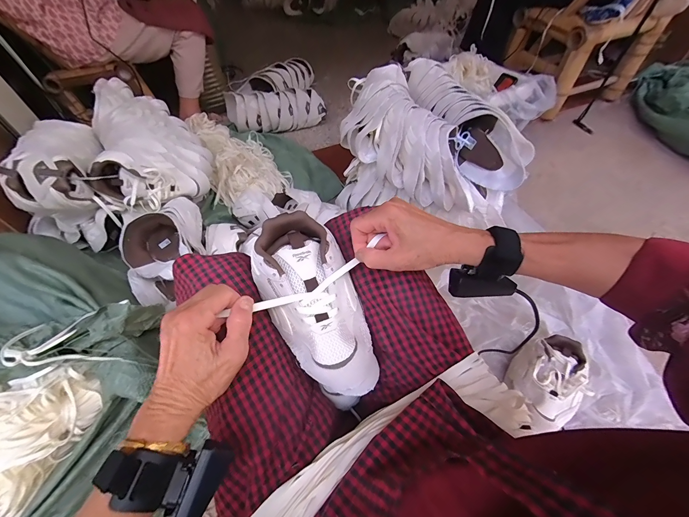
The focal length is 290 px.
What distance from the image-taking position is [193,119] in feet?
3.69

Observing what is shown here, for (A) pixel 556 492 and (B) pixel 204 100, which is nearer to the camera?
(A) pixel 556 492

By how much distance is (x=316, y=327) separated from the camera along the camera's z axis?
0.33 metres

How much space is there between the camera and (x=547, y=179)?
3.445ft

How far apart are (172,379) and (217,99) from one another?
1368 mm

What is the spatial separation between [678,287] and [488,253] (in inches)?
5.75

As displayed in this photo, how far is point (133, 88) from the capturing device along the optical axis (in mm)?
1039

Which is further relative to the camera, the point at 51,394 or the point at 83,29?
the point at 83,29

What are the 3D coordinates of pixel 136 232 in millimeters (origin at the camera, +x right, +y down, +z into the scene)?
(-499, -61, 694)

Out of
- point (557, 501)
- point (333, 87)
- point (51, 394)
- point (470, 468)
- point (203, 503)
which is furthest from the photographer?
point (333, 87)

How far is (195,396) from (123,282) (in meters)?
0.53

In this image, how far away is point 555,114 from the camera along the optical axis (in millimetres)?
1181

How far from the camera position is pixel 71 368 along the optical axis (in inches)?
19.30

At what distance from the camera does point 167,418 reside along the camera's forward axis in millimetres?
241

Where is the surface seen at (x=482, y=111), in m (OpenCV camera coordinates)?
(0.313, -0.334, 0.660)

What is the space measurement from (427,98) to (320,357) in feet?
2.42

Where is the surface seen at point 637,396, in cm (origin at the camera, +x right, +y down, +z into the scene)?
(65.5, 30.8, 64.9)

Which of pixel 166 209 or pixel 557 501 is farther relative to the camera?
pixel 166 209

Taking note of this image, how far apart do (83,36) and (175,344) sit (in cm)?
121.4

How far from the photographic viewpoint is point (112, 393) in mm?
492

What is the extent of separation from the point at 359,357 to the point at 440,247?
0.15 m

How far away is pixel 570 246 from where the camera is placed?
282mm

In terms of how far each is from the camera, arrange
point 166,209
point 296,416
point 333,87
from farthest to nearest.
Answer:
point 333,87 > point 166,209 > point 296,416
